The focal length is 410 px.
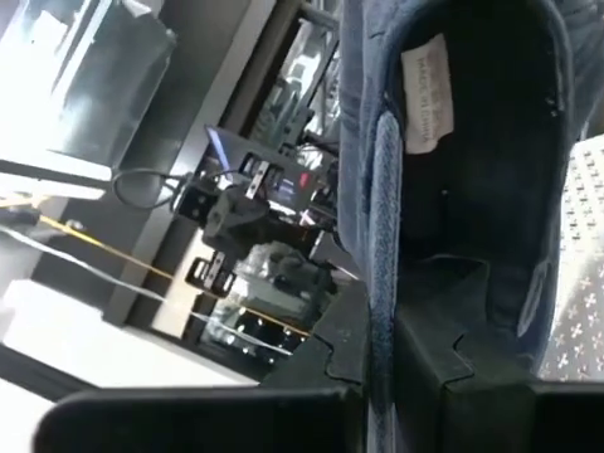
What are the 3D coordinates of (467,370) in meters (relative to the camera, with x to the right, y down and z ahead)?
(0.025, 0.021, 0.058)

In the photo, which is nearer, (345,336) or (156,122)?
(345,336)

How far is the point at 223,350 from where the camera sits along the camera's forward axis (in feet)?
12.658

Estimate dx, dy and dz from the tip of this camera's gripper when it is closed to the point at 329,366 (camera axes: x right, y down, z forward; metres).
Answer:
(-0.017, 0.003, -0.046)

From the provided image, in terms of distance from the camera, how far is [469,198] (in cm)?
14.9

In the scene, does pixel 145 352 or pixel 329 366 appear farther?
pixel 145 352

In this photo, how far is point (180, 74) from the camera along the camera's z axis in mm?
3497

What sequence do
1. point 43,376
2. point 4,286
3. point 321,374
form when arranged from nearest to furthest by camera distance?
1. point 321,374
2. point 43,376
3. point 4,286

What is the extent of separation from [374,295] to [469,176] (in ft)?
0.266

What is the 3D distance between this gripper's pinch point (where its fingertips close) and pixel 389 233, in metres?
0.024

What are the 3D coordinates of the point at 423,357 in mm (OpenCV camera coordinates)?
(20, 21, 64)

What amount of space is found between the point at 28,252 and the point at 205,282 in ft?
12.000

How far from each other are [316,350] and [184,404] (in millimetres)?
34

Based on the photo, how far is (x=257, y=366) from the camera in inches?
151.62

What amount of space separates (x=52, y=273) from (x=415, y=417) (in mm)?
4035

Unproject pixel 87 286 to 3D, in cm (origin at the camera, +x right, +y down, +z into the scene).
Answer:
(-175.3, 49.3, 351.5)

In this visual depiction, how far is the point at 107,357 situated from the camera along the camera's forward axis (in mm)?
3450

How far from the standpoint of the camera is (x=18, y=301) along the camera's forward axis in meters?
3.500

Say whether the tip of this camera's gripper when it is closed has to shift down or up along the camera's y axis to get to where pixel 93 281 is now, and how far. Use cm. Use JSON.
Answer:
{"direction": "down", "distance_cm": 43.3}

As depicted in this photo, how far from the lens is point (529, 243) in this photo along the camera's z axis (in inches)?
5.70

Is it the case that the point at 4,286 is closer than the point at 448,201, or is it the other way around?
the point at 448,201

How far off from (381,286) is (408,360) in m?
0.020

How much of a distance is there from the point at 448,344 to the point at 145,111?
3.863 m

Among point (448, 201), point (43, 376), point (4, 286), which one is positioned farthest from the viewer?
point (4, 286)

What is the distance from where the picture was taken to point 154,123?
11.622ft

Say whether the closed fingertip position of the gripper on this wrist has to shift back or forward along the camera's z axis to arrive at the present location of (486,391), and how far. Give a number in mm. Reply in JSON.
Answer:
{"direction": "back", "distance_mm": 63}

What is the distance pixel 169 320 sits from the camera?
3.707m
